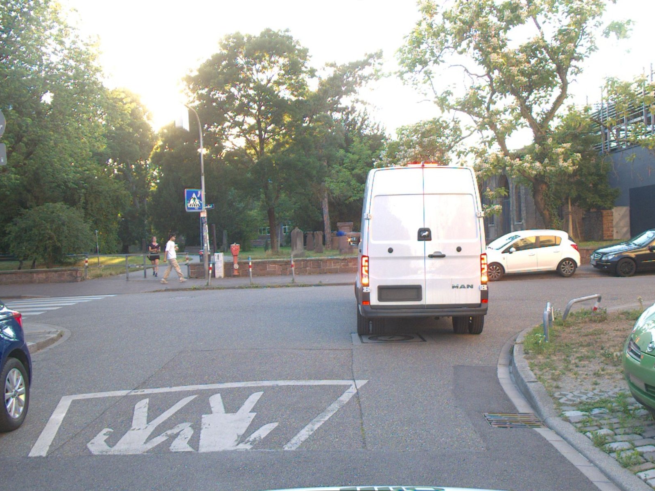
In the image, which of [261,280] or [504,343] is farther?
[261,280]

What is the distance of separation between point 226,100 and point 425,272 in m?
33.8

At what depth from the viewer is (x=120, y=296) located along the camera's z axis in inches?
857

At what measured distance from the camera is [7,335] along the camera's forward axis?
5.81 metres

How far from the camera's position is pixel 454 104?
22830mm

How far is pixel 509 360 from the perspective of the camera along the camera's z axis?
27.7ft

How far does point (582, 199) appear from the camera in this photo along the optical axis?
34890 mm

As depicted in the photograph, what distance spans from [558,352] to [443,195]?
9.18 feet

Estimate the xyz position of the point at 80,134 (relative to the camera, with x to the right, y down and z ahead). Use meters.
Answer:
(-11.22, -4.82, 30.55)

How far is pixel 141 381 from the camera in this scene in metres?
7.56

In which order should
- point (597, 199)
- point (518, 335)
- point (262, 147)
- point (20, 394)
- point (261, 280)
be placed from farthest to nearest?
point (262, 147)
point (597, 199)
point (261, 280)
point (518, 335)
point (20, 394)

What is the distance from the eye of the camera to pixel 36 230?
27429 mm

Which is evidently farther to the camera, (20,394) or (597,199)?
(597,199)

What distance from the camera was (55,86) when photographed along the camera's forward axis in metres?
27.9

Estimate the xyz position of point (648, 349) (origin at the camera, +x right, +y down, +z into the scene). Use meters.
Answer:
(2.57, 0.79, 5.20)

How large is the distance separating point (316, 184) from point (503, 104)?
80.4 feet

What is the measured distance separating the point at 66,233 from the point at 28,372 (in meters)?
23.3

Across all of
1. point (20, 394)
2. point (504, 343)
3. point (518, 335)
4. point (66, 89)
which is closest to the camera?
point (20, 394)

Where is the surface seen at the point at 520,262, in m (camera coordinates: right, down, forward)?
(6.50, 0.56, 21.95)

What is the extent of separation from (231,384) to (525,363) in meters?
3.40

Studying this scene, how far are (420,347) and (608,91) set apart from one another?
20.0 meters

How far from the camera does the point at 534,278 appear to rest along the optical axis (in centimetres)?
2130

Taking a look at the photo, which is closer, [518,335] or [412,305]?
[412,305]
